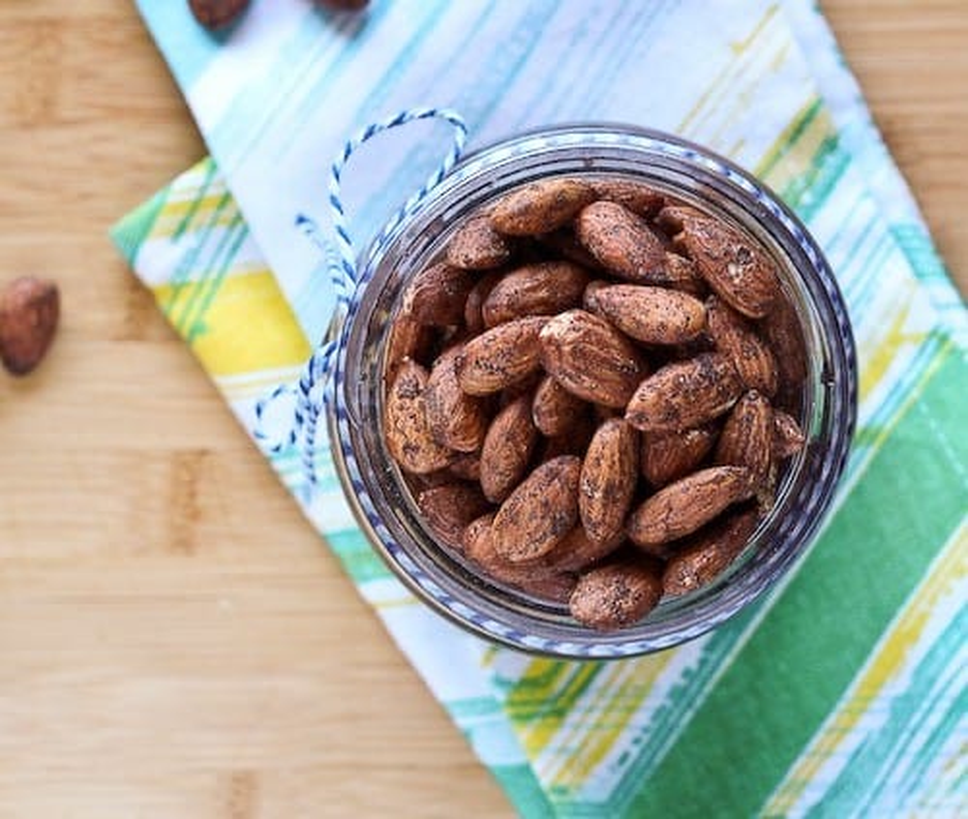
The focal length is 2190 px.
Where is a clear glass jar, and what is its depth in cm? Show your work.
Pixel: (434, 233)
Edges: (384, 558), (794, 217)
Apparent size = sqrt((794 - 384)^2 + (558 - 217)^2) = 533 px
Actual size: about 9.5 cm
Depth = focal length * actual size / apparent size = 2190 * 9.5 / 533 = 39.0 cm
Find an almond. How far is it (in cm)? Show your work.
Pixel: (608, 481)
Edges: (599, 541), (618, 419)
Apparent size = sqrt((618 - 599)^2 + (541 - 419)^2) = 123 px
Actual size: about 2.0 cm
Depth = focal length * actual size / apparent size = 2190 * 2.0 / 123 = 35.6 cm
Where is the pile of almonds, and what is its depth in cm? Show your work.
Pixel: (593, 394)
Edges: (593, 177), (597, 626)
Apparent size = sqrt((597 - 593)^2 + (626 - 177)^2) = 449 px
Actual size: about 7.6 cm
Depth = focal length * actual size / apparent size = 2190 * 7.6 / 449 = 37.1 cm
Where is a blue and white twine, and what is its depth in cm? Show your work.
Pixel: (341, 287)
Edges: (279, 450), (415, 109)
Apparent size = sqrt((415 - 279)^2 + (450 - 109)^2) = 367 px
Actual size: about 6.9 cm
Depth = focal length * actual size / apparent size = 2190 * 6.9 / 367 = 41.2 cm
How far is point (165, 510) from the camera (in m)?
0.46
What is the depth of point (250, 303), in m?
0.45
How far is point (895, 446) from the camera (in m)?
0.44
